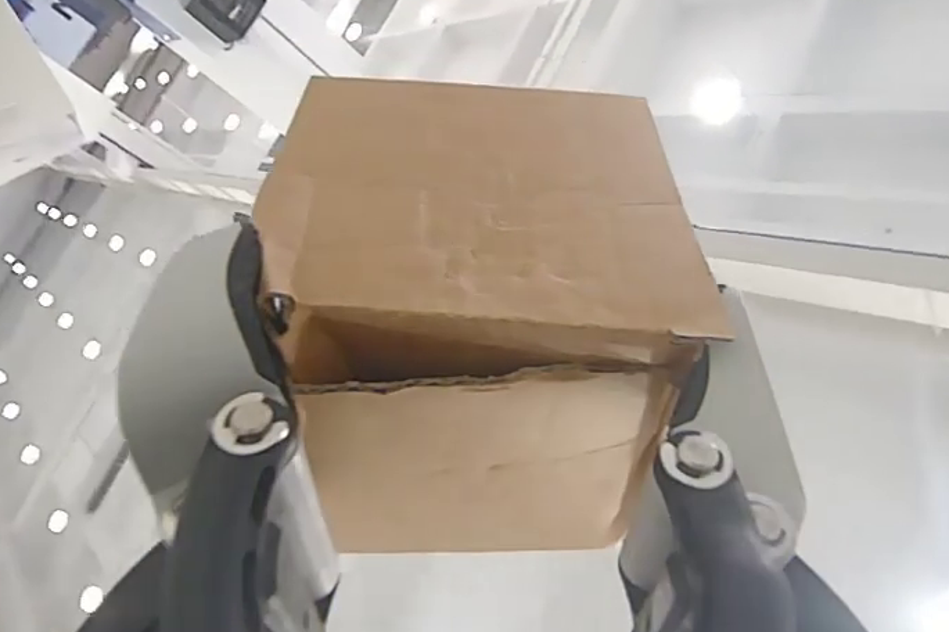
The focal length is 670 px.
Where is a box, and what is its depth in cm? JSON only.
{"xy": [491, 270], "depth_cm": 10.9}
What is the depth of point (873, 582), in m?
5.659
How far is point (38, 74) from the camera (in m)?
1.059
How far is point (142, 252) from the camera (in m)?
9.401
